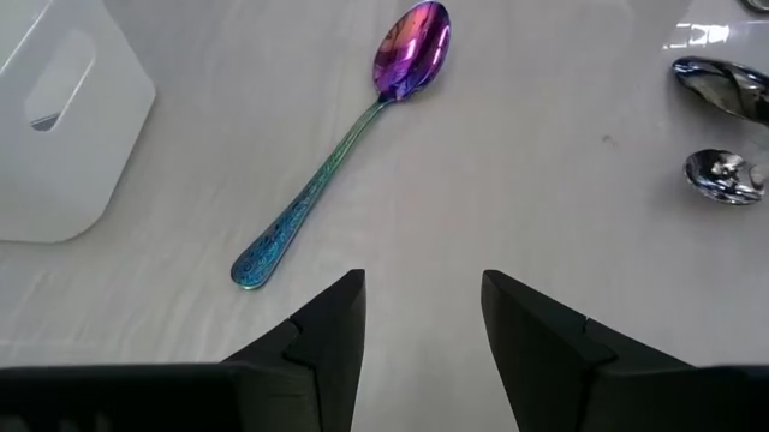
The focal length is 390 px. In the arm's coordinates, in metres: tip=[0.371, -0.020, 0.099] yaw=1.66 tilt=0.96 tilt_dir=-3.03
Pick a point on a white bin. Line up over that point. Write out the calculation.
White bin: pixel (76, 84)
Spot straight below the gripper: (416, 367)
Error right in the image ≈ -0.165 m
Error up in the image ≈ 0.116 m
Image right, in the arm's axes = (cos(yaw), sin(yaw)) = (cos(1.66), sin(1.66)) = (-0.089, 0.996)
Image up, in the arm's axes = (-sin(yaw), cos(yaw)) = (-0.996, -0.089)
Move = error right × image right + error up × image up = -0.165 × (-0.089, 0.996) + 0.116 × (-0.996, -0.089) = (-0.101, -0.175) m
Target = tip + move = (0.371, -0.020) + (-0.101, -0.175) = (0.270, -0.195) m
Distance to move = √((-0.101)² + (-0.175)²) = 0.202 m
Lined up before the move (within 0.02 m)? 0.202 ≥ 0.02, so no
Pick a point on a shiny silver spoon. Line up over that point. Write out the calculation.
Shiny silver spoon: pixel (722, 175)
Spot straight below the gripper: (416, 367)
Error right in the image ≈ 0.159 m
Error up in the image ≈ 0.084 m
Image right, in the arm's axes = (cos(yaw), sin(yaw)) = (cos(1.66), sin(1.66)) = (-0.089, 0.996)
Image up, in the arm's axes = (-sin(yaw), cos(yaw)) = (-0.996, -0.089)
Move = error right × image right + error up × image up = 0.159 × (-0.089, 0.996) + 0.084 × (-0.996, -0.089) = (-0.098, 0.151) m
Target = tip + move = (0.371, -0.020) + (-0.098, 0.151) = (0.273, 0.131) m
Distance to move = √((-0.098)² + 0.151²) = 0.180 m
Lined up before the move (within 0.02 m)? 0.180 ≥ 0.02, so no
